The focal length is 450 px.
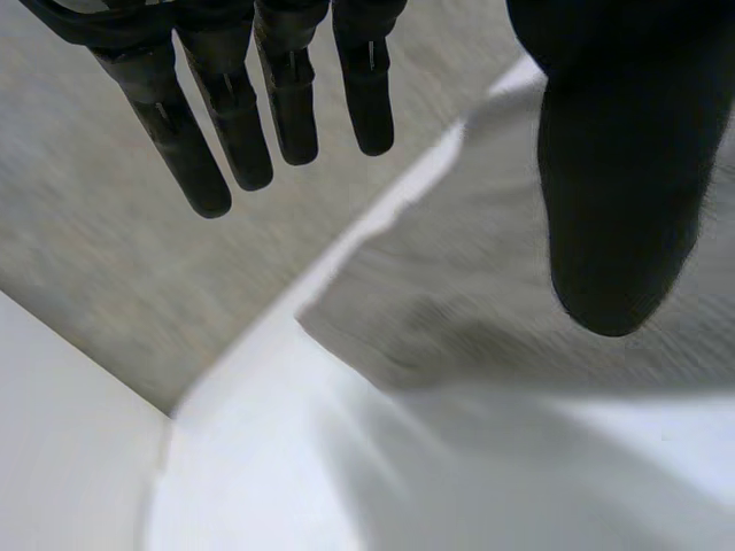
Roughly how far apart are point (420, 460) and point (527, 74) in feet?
1.881

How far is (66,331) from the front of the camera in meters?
0.535

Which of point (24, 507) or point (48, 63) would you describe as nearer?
point (24, 507)

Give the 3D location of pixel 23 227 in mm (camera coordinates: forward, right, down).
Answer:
(507, -392, -59)

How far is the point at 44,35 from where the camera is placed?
0.490 meters

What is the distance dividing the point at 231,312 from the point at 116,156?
233 mm

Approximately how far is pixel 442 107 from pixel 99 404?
0.583 m

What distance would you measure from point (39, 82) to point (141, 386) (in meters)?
0.370

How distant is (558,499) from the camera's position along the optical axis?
0.489ft

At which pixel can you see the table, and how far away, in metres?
(345, 481), 0.229 metres

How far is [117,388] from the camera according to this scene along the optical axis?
0.524 metres

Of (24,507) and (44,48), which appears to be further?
(44,48)

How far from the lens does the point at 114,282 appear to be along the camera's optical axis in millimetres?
546

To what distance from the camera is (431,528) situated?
174mm

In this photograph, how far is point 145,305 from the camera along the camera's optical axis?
56.0 centimetres

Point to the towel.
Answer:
(459,323)

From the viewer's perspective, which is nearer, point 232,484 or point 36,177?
point 232,484

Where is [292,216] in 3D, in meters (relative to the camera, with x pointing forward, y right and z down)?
(0.609, -0.103, -0.085)

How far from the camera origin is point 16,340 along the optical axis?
44.7cm

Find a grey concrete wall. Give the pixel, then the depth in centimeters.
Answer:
(115, 264), 54.3 centimeters
